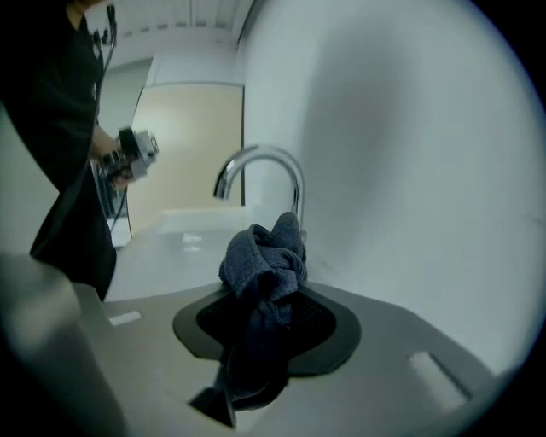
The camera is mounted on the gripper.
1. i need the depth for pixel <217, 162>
87.1 centimetres
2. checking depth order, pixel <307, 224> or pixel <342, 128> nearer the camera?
pixel <342, 128>
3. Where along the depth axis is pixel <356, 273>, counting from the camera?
17.2 centimetres
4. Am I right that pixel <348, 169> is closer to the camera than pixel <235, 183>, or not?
yes
